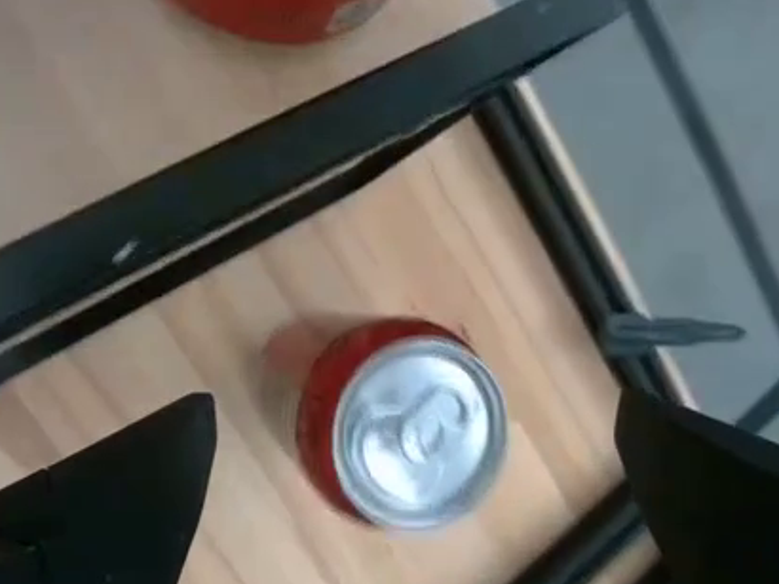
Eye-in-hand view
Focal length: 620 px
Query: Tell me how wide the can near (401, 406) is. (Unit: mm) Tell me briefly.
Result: The breadth of the can near (401, 406) is about 62 millimeters.
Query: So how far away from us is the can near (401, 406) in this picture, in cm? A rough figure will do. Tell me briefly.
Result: The distance between the lens and the can near (401, 406) is 18 centimeters.
